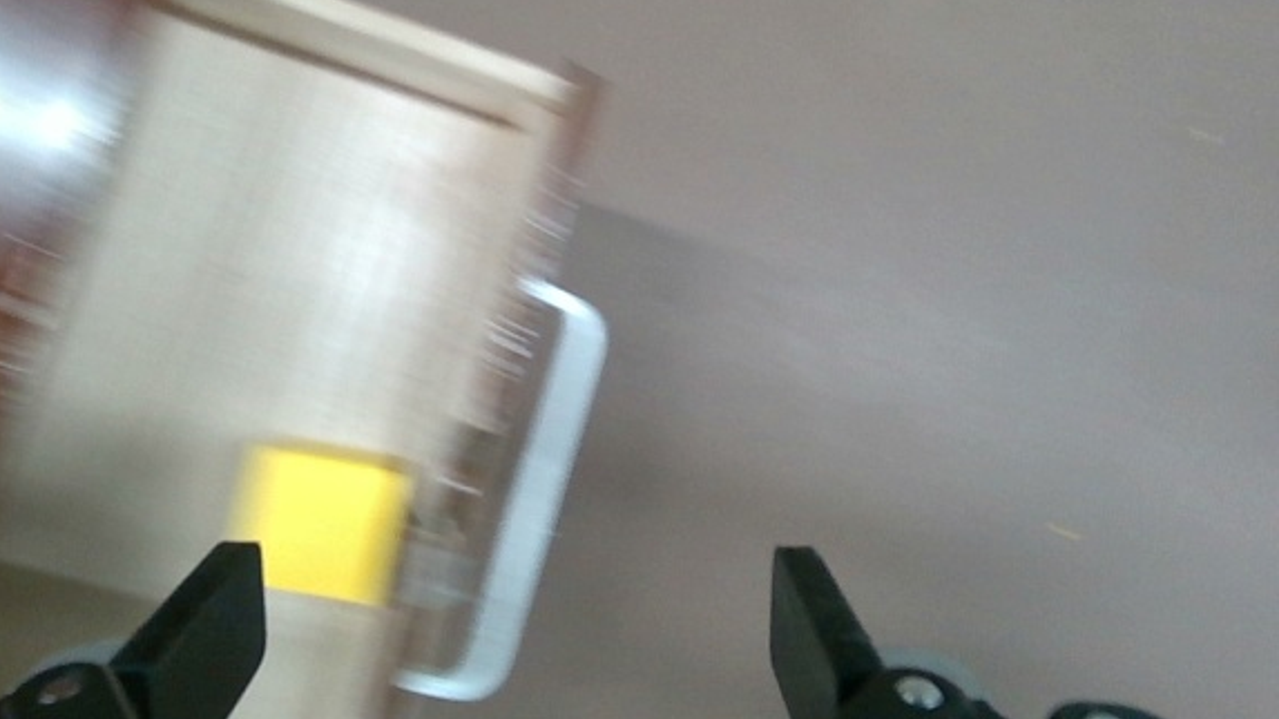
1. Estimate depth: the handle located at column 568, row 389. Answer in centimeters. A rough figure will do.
50
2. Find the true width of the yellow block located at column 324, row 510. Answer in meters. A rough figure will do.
0.06
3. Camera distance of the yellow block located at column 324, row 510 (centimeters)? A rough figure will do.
33
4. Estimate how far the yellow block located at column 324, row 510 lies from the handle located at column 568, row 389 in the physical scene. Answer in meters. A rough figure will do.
0.19
